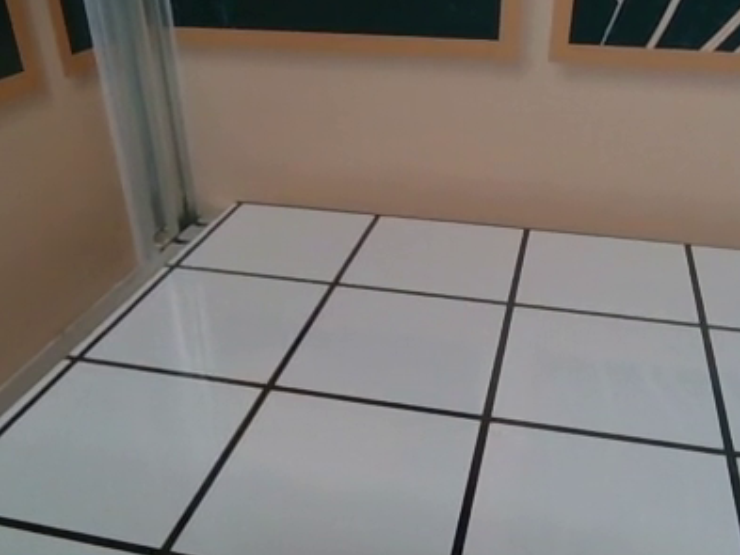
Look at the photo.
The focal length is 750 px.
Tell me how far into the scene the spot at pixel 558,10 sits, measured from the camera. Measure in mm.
443 millimeters
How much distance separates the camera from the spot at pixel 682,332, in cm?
37.2 centimeters
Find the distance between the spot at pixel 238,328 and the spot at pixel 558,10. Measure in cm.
26.1 centimeters
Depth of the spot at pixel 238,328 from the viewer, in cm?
38.8 centimeters
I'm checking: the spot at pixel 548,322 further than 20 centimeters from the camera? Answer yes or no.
Yes
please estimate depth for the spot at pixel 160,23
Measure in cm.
50.4 centimeters
